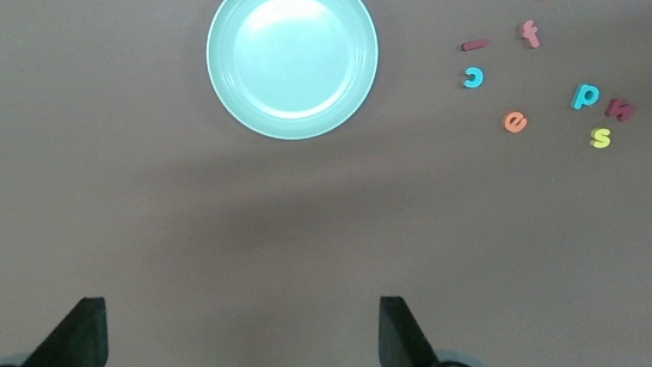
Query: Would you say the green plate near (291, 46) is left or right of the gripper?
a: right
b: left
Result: a: right
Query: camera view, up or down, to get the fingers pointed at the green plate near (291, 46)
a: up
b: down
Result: a: up
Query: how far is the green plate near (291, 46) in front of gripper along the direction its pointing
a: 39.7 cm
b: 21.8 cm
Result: a: 39.7 cm
